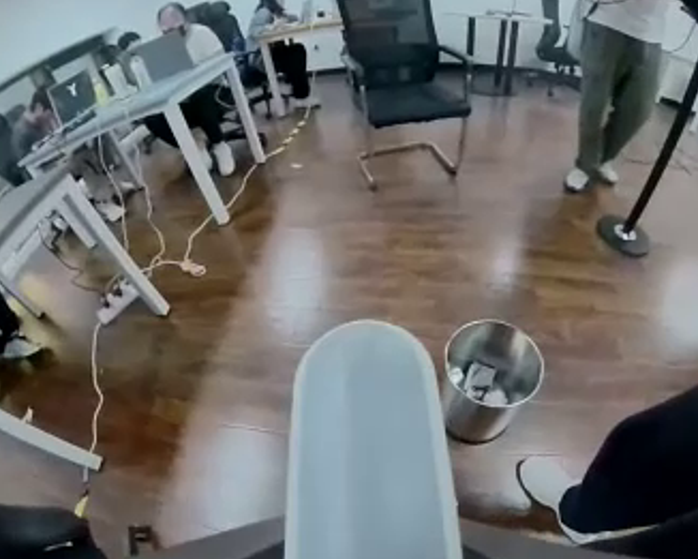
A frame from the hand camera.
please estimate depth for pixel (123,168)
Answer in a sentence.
It's about 2.25 m away.
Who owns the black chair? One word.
Unknown
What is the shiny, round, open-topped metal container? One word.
Bin
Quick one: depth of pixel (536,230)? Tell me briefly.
Depth: 1.40 m.
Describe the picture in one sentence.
An office with a dark wooden floor, where people sit at white-legged desks with laptops and others stand nearby, with a black chair and a metal bin in the open space.
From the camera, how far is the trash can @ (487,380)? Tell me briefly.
0.88 m.
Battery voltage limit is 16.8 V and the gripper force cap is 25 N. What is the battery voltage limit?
The battery voltage limit is 16.8 V.
